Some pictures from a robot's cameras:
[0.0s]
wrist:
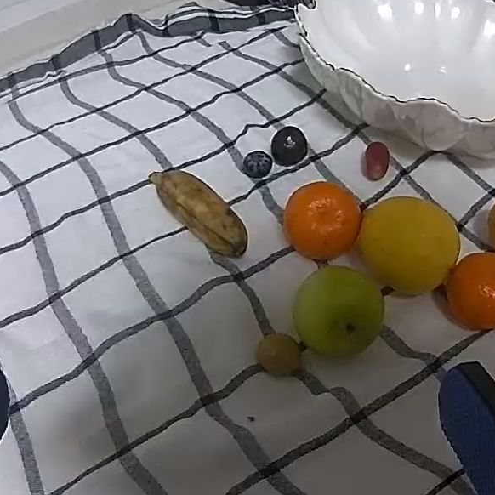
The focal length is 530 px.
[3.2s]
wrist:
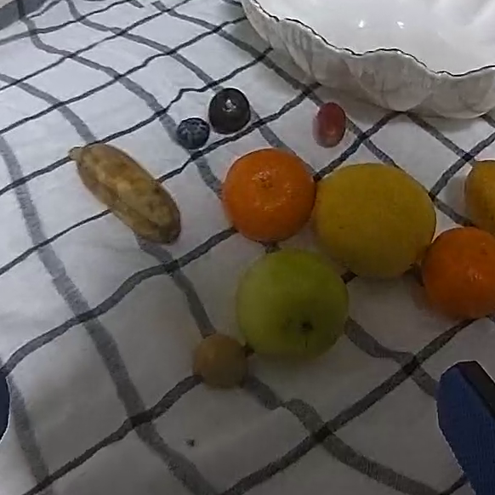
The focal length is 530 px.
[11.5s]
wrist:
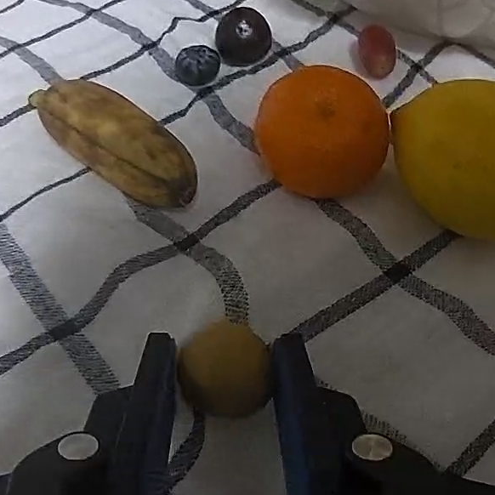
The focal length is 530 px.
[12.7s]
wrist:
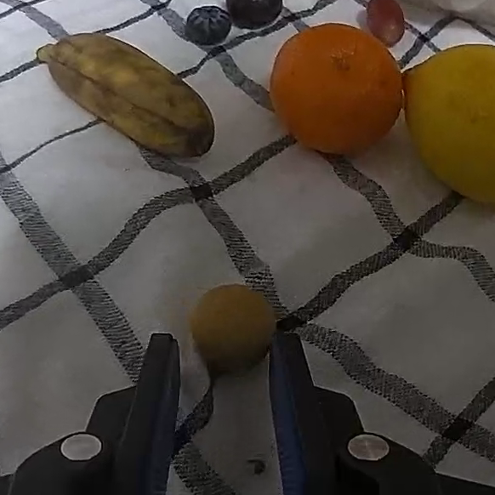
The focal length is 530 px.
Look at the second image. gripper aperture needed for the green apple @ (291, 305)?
4.8 cm
